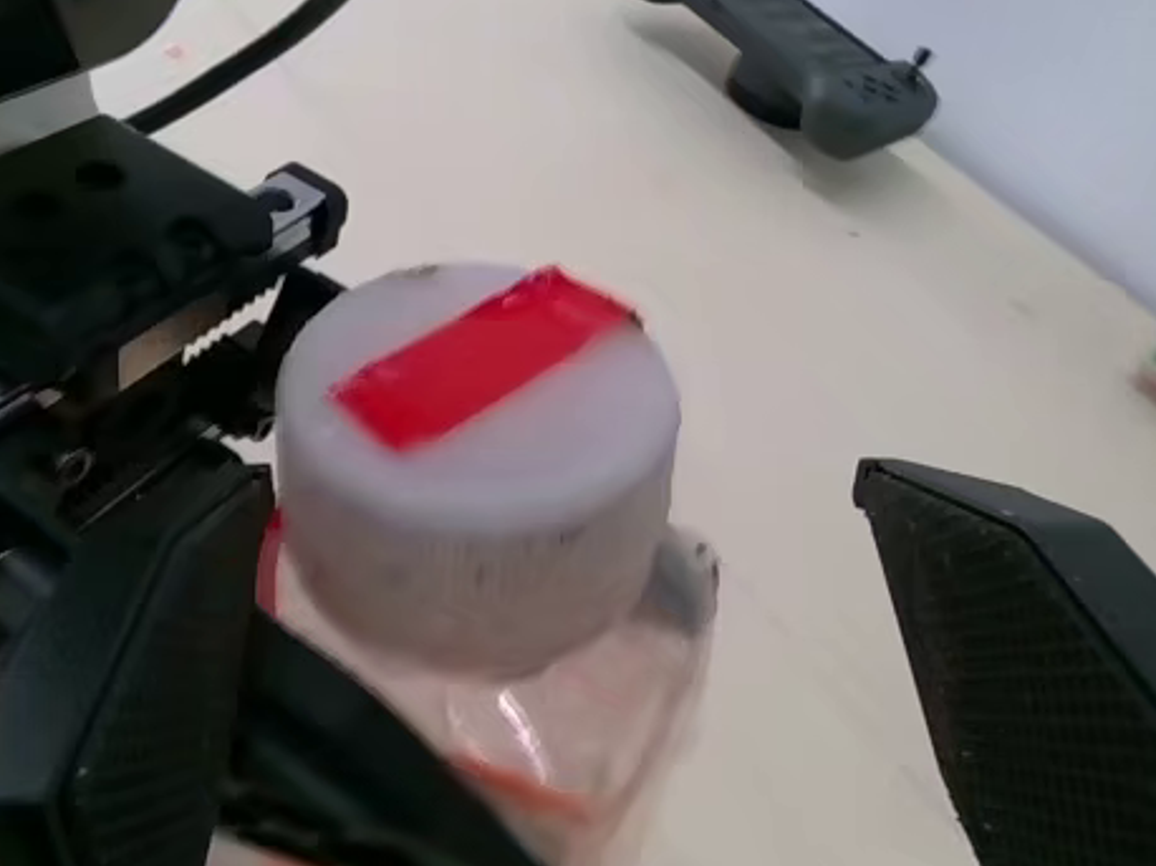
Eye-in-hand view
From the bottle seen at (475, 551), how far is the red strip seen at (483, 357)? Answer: approx. 19mm
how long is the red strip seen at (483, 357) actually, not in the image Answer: approx. 30mm
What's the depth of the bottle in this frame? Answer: approx. 99mm
